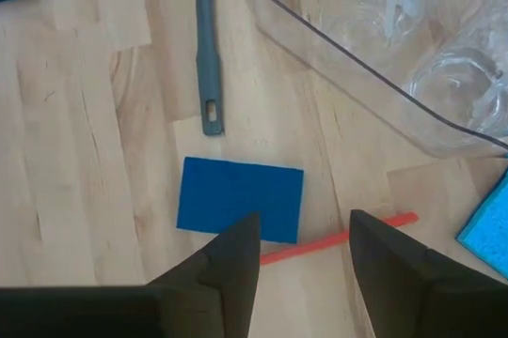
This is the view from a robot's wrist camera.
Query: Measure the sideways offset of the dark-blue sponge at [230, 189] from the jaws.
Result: 5.3 centimeters to the left
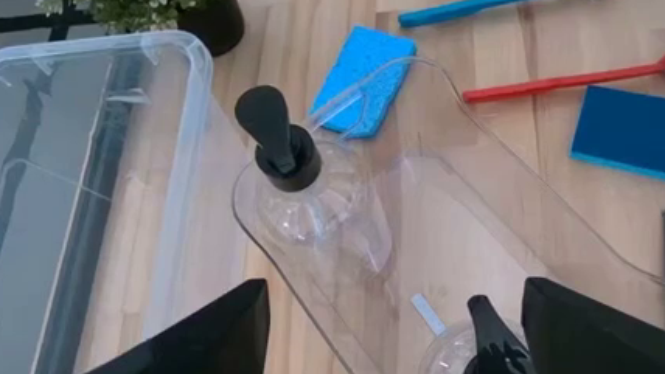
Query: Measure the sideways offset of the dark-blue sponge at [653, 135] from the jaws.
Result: 22.1 centimeters to the right
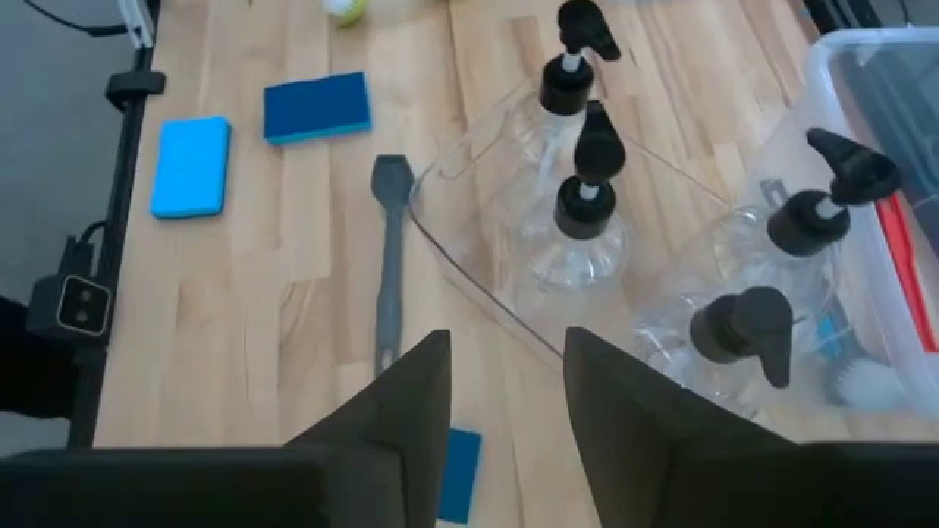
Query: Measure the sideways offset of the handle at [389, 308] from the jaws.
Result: 7.6 centimeters to the left
